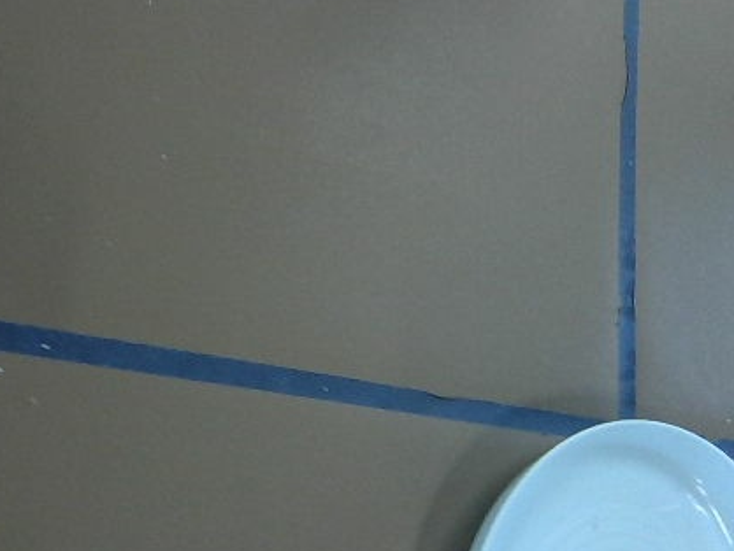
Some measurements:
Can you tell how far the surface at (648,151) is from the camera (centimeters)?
41.5 centimeters.
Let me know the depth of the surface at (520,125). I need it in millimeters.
380 millimeters.
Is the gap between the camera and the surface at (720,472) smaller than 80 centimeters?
Yep.
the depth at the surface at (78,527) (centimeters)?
26.6 centimeters.
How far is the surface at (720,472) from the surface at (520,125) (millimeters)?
182 millimeters.
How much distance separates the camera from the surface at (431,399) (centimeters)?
33.7 centimeters.
